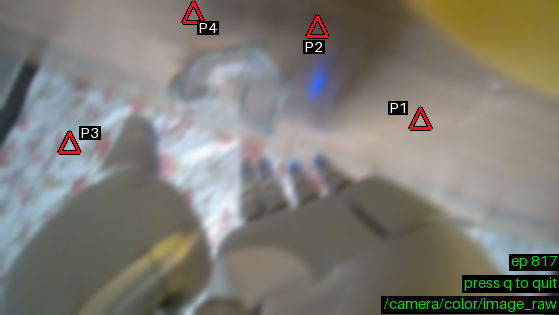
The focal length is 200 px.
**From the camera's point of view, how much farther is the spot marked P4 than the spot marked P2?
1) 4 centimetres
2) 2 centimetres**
2) 2 centimetres

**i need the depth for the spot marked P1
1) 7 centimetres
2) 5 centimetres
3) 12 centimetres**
3) 12 centimetres

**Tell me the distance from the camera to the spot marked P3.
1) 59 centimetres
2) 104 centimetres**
1) 59 centimetres

